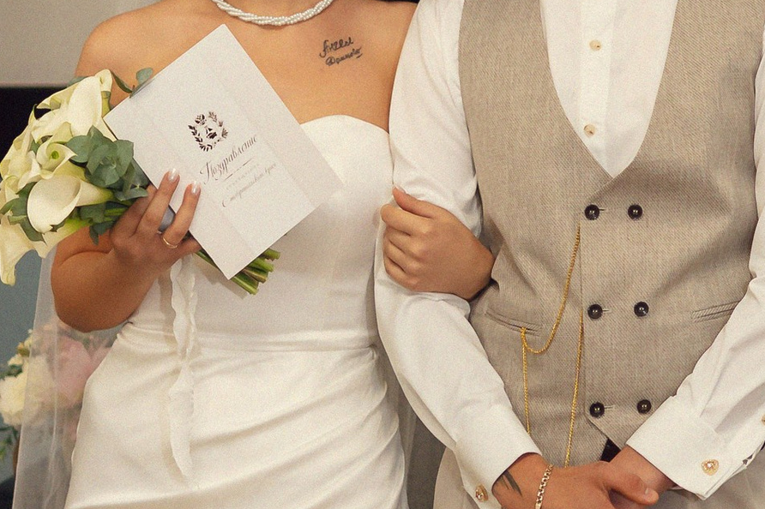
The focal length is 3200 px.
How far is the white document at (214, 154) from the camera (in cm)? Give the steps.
Endpoints: (163, 68), (288, 231)
Physical size ≈ 20.9 cm
Size in pixels = √((288 − 163)² + (231 − 68)²) = 205 px
Distance = focal length × physical size ÷ size in pixels = 3200 × 20.9 ÷ 205 = 326.2 cm
